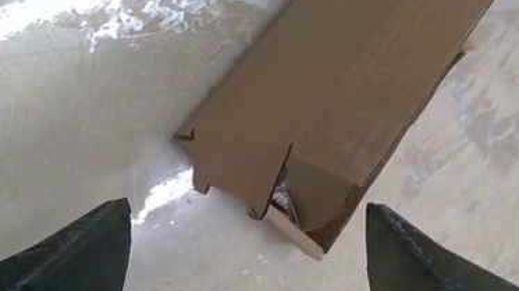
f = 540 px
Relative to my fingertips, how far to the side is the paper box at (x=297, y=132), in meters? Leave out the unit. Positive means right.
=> 0.014
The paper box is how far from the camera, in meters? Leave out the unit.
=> 0.145
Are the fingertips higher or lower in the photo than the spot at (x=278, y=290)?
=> higher
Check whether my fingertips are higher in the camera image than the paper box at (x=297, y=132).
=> no
